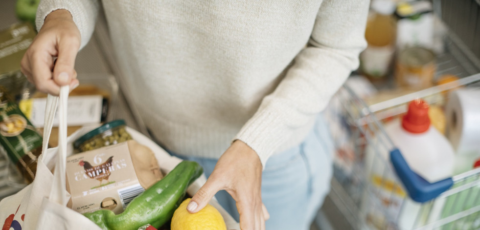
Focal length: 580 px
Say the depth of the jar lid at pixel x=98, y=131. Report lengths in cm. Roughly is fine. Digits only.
83
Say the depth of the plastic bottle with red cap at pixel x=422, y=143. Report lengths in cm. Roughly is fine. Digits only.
103
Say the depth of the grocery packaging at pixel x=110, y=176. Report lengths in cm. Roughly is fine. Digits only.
75
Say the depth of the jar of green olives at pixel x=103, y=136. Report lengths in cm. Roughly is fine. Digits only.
84
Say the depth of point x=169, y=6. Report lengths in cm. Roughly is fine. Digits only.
86
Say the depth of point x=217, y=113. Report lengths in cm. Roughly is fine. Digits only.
100
